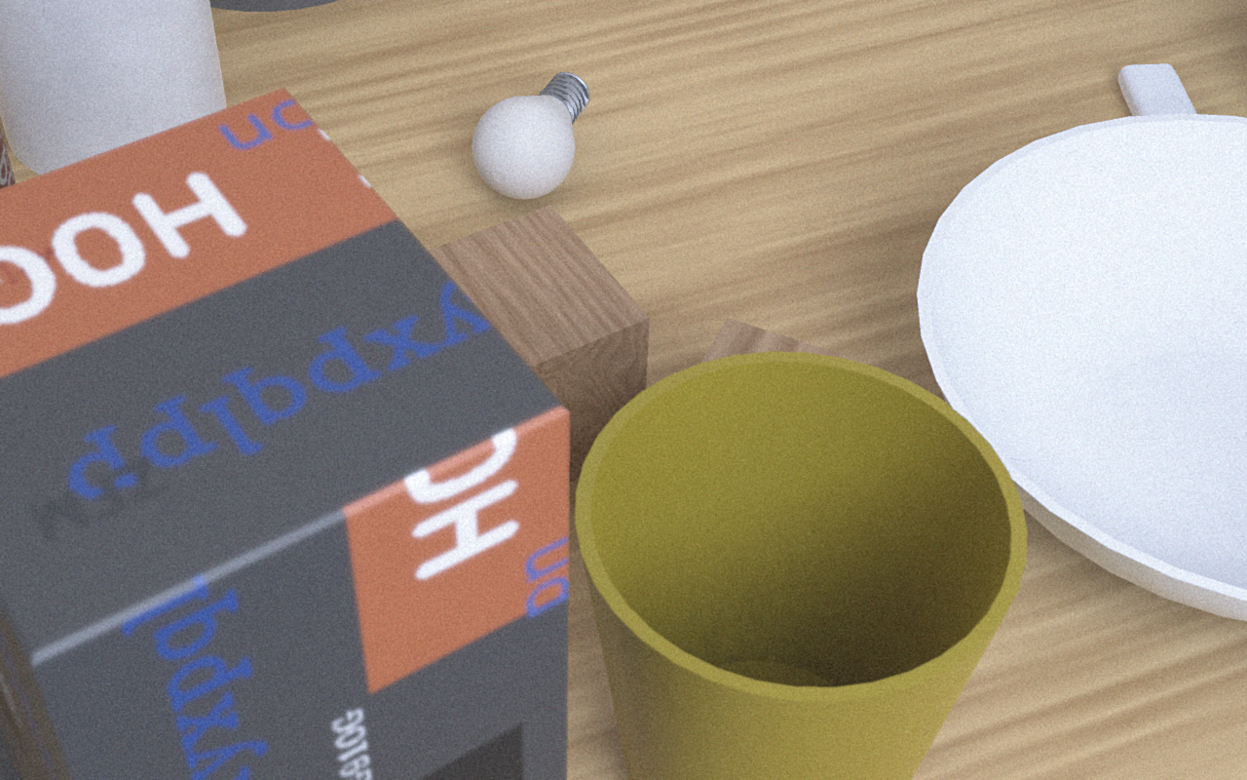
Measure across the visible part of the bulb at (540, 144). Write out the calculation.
Real size ~ 2.8 cm
Edges: (517, 97), (560, 185)
Size in pixels = sqrt((560 - 517)**2 + (185 - 97)**2) = 98 px
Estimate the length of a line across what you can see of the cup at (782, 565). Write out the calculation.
Real size ~ 8.3 cm
Edges: (584, 565), (1024, 565)
Size in pixels = 1024 - 584 = 440 px
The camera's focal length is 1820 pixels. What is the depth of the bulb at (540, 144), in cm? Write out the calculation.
Distance = focal length * real size / size in pixels = 1820 * 2.8 / 98 = 52.0 cm
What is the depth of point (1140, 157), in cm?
51.2
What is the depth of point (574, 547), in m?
0.460
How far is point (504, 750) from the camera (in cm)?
26.9
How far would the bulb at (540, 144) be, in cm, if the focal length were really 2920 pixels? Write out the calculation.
Distance = focal length * real size / size in pixels = 2920 * 2.8 / 98 = 83.4 cm
